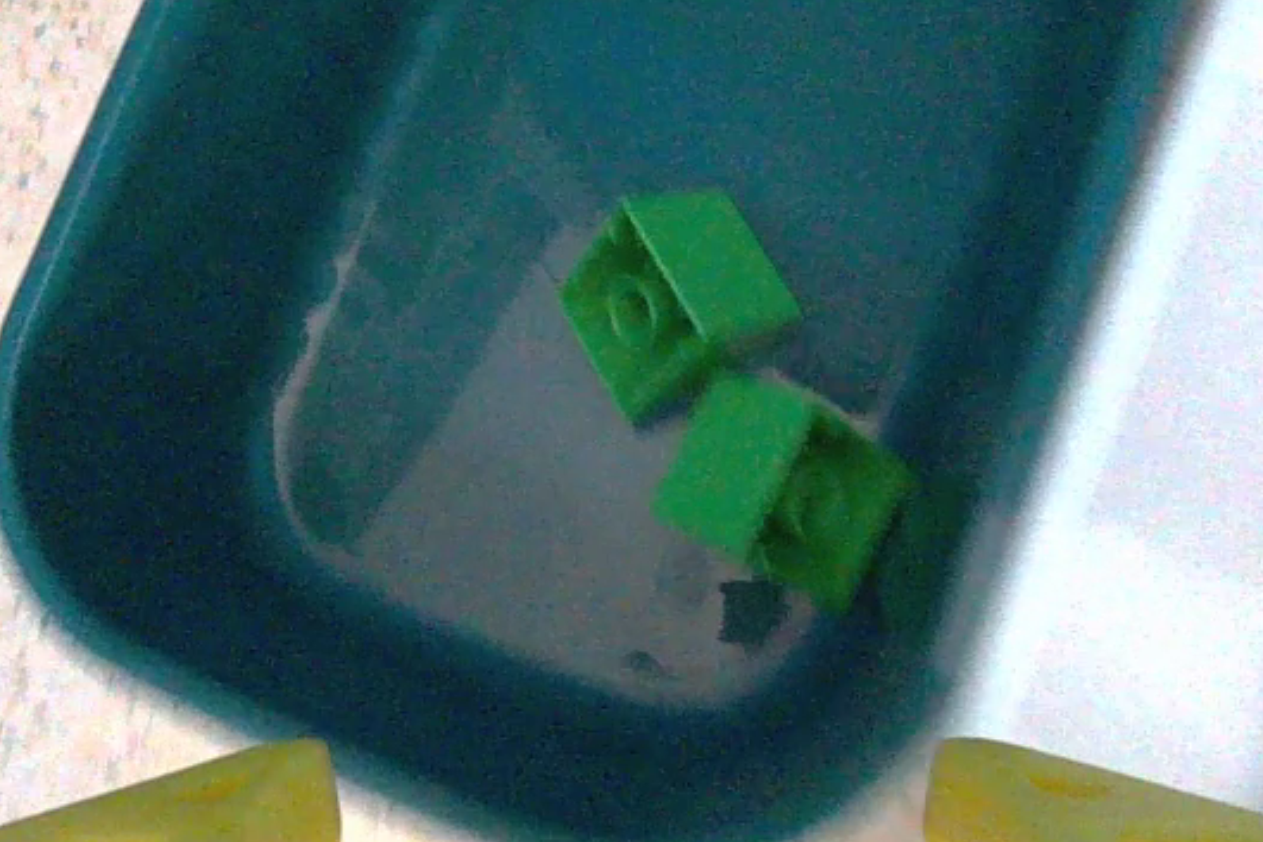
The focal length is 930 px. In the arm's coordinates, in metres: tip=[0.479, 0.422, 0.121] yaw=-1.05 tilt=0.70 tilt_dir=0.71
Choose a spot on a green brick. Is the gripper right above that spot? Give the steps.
Green brick: at (676, 288)
Where the gripper would land: (704, 721)
Offset right in the picture ≈ 0.000 m
Offset up in the picture ≈ 0.078 m
Picture right, in the arm's axes = (cos(yaw), sin(yaw)) = (cos(-1.05), sin(-1.05)) = (0.498, -0.867)
Picture up, in the arm's axes = (-sin(yaw), cos(yaw)) = (0.867, 0.498)
Move = offset right × picture right + offset up × picture up = 0.000 × (0.498, -0.867) + 0.078 × (0.867, 0.498) = (0.068, 0.039) m
Goal = tip + move = (0.479, 0.422) + (0.068, 0.039) = (0.547, 0.461) m
Distance to move = √(0.068² + 0.039²) = 0.078 m
Lined up (within 0.02 m)? 0.078 ≥ 0.02, so no
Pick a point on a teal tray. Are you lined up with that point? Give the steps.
Teal tray: at (317, 467)
Where the gripper would land: (704, 721)
Offset right in the picture ≈ -0.087 m
Offset up in the picture ≈ 0.055 m
Picture right, in the arm's axes = (cos(yaw), sin(yaw)) = (cos(-1.05), sin(-1.05)) = (0.498, -0.867)
Picture up, in the arm's axes = (-sin(yaw), cos(yaw)) = (0.867, 0.498)
Move = offset right × picture right + offset up × picture up = -0.087 × (0.498, -0.867) + 0.055 × (0.867, 0.498) = (0.004, 0.103) m
Goal = tip + move = (0.479, 0.422) + (0.004, 0.103) = (0.483, 0.525) m
Distance to move = √(0.004² + 0.103²) = 0.103 m
Lined up (within 0.02 m)? 0.103 ≥ 0.02, so no
